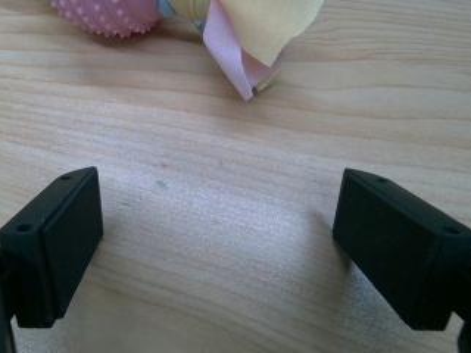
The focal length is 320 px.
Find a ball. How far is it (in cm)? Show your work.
Location: (106, 15)
Edges: (66, 18), (161, 18)
Size in the image = 161 - 66 = 95 px
Physical size ≈ 3.7 cm
Depth = focal length · physical size / size in the image = 320 · 3.7 / 95 = 12.5 cm
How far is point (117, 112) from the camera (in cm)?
12.4
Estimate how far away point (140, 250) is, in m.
0.099
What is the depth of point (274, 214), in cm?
10.5
